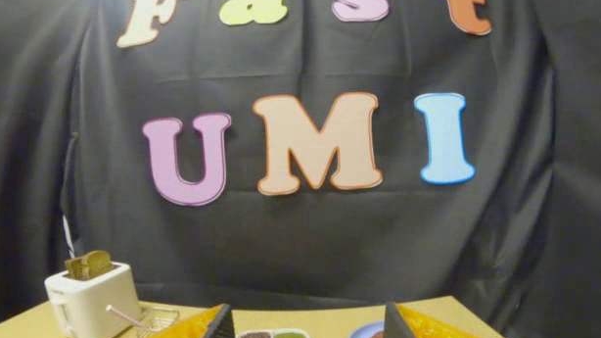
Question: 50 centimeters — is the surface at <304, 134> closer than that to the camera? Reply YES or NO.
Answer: NO

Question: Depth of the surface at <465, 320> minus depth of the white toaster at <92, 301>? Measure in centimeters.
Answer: 10.3

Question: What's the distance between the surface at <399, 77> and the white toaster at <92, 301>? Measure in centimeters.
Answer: 101.7

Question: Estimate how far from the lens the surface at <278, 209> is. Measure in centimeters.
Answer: 89.3

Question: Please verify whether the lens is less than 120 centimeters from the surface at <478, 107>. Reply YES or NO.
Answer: YES

